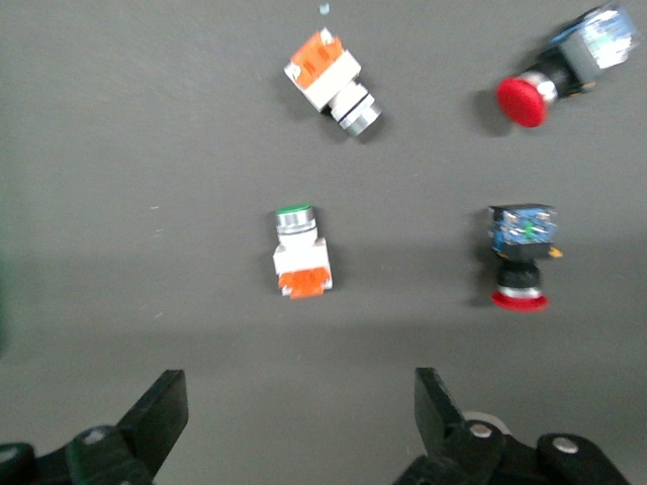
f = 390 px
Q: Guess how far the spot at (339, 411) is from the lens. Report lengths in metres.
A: Approximately 0.334 metres.
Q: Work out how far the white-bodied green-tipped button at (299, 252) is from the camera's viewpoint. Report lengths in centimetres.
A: Close to 27.4 centimetres.
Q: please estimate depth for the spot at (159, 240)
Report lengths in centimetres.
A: Somewhere near 29.5 centimetres.
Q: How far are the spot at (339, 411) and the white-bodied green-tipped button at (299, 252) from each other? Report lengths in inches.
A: Around 6.0 inches, point to point.
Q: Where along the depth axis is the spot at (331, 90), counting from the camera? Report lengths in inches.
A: About 9.5 inches.
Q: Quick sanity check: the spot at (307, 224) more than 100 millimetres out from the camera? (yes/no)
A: Yes.
